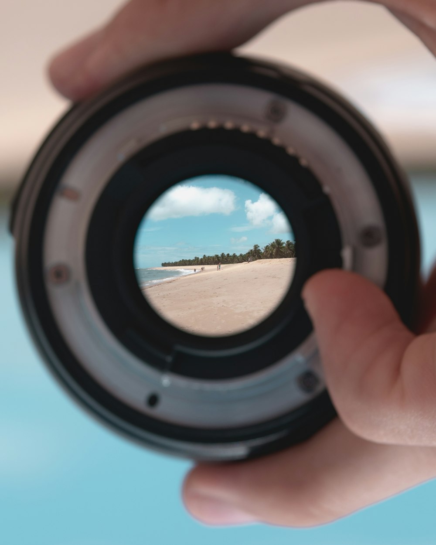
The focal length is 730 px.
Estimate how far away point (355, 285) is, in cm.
12.1
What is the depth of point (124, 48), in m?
0.135
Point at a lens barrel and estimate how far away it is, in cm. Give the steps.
Position in the image: (114, 203)
Opposite edges: (100, 418), (305, 75)
Size in pixels = √((305 - 100)² + (418 - 75)²) = 400 px
Physical size ≈ 7.0 cm
Distance = focal length × physical size / size in pixels = 730 × 7.0 / 400 = 12.8 cm
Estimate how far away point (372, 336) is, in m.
0.118
